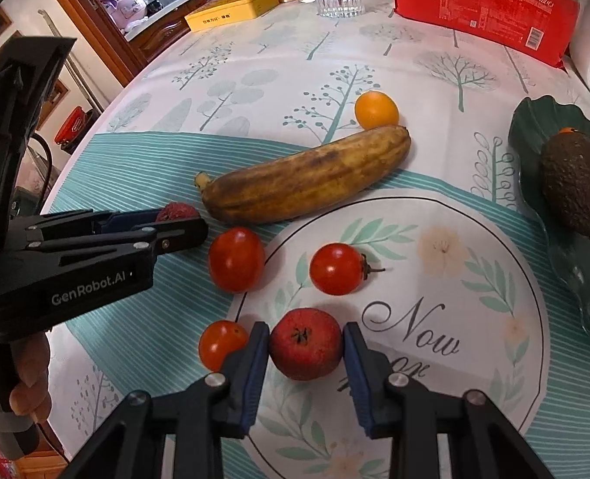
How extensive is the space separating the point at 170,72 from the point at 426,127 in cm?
38.8

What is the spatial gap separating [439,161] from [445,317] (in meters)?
0.106

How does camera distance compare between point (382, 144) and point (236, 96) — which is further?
point (236, 96)

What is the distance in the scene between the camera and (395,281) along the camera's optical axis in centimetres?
13.8

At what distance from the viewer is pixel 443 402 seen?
61 mm

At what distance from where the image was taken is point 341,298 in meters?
0.141

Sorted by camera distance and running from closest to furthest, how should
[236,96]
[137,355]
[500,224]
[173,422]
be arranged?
1. [173,422]
2. [500,224]
3. [137,355]
4. [236,96]

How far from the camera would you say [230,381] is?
0.075 metres

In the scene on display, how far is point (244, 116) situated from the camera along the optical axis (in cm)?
22.4

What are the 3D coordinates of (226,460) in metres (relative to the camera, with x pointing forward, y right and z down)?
(0.115, -0.044, 0.131)

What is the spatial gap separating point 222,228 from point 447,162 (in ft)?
0.538

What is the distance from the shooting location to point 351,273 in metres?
0.126

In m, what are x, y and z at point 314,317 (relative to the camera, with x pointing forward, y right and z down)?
(0.111, 0.008, 0.034)

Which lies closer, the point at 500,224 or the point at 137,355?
the point at 500,224

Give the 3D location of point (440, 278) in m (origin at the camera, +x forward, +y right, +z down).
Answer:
(0.132, 0.081, 0.021)

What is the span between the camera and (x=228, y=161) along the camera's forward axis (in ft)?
0.665

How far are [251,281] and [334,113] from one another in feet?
0.494

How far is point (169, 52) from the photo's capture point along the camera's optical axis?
396 millimetres

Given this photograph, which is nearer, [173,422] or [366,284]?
[173,422]

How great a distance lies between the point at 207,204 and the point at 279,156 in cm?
6.7

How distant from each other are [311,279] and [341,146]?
0.077m

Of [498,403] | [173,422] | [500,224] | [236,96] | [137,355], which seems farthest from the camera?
[236,96]

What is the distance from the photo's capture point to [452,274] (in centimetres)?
13.1
